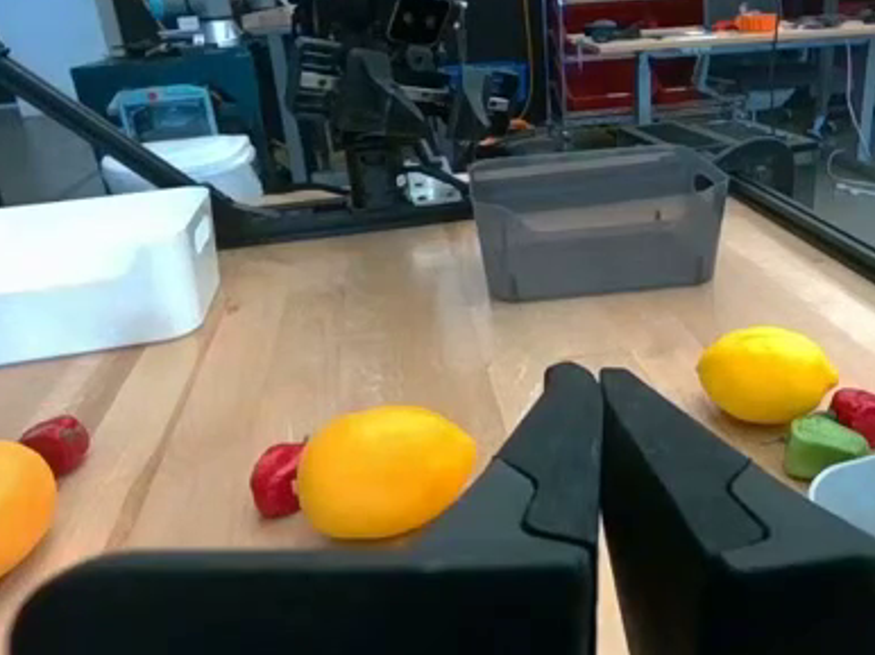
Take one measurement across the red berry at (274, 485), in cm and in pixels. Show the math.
True size ≈ 3.4 cm
Edge pixels: (272, 518), (278, 446)
Apparent size = sqrt((278 - 272)^2 + (518 - 446)^2) = 72 px
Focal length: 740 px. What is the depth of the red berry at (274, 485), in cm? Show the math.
Distance = focal length * true size / apparent size = 740 * 3.4 / 72 = 34.9 cm
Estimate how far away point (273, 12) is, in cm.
275.0
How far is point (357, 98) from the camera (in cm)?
53.2
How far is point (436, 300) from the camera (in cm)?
57.7
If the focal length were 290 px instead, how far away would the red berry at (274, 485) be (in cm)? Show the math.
Distance = focal length * true size / apparent size = 290 * 3.4 / 72 = 13.7 cm
